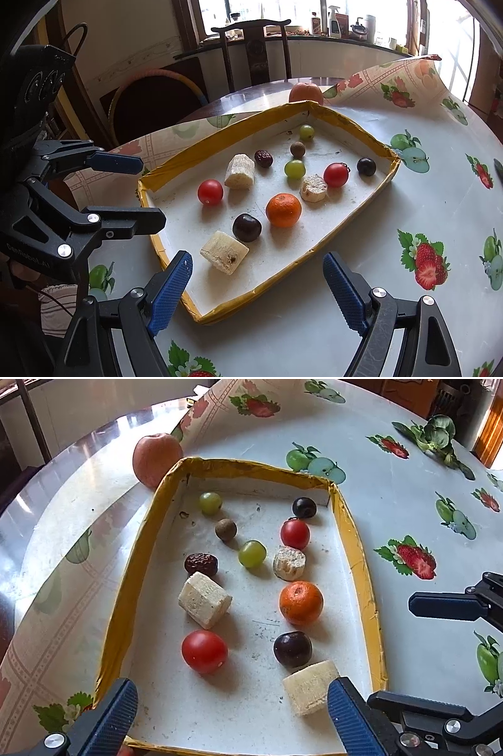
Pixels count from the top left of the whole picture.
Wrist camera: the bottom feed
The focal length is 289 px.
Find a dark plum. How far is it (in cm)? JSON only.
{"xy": [293, 649], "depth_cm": 20.3}
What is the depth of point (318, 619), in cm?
24.1
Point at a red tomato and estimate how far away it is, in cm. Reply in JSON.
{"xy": [204, 651], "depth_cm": 19.4}
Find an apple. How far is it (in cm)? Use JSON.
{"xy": [157, 458], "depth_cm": 31.5}
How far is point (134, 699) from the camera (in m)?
0.114
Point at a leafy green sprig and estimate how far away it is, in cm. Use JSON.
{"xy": [436, 437], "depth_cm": 43.3}
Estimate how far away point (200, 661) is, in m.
0.193
